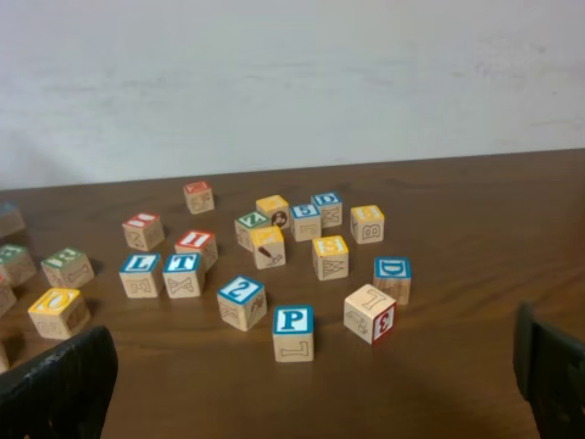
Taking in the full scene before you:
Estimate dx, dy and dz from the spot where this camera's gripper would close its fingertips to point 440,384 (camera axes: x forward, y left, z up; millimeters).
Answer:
(181, -101, -83)

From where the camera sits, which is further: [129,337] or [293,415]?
[129,337]

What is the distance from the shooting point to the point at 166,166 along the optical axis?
2.010 ft

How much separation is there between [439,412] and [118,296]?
0.973 ft

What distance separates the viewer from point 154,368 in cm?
30.8

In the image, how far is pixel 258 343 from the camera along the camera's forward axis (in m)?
0.322

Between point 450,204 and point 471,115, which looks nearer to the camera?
point 450,204

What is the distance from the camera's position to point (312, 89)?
57.1cm

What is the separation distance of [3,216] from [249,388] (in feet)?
1.292

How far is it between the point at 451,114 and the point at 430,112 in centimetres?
3.4

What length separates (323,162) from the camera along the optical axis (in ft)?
2.057

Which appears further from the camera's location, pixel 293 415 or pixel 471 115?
pixel 471 115

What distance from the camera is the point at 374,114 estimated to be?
59.3 centimetres

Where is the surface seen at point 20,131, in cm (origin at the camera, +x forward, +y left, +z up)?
(57.3, 38.4, 12.5)

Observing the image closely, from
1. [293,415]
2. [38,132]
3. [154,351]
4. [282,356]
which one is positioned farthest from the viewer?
[38,132]

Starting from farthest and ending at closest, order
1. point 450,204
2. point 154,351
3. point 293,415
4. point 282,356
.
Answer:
1. point 450,204
2. point 154,351
3. point 282,356
4. point 293,415

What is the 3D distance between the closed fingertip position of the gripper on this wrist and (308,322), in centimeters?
20.8

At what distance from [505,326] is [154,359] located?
0.938ft

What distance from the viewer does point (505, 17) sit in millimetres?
538

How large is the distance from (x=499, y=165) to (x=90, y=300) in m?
0.573

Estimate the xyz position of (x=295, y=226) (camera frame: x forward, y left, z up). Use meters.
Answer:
(0.432, -0.004, -0.007)

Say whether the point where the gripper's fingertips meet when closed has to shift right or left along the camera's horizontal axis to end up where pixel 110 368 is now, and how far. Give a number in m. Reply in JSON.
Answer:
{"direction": "left", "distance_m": 0.047}

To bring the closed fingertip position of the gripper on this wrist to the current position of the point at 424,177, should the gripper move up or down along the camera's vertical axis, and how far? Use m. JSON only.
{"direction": "up", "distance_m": 0.096}

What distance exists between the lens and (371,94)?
0.578 m

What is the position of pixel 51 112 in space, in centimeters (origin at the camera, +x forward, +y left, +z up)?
(56.4, 33.5, 14.9)

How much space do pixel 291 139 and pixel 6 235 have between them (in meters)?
0.392

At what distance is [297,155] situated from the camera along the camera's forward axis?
61.8 centimetres
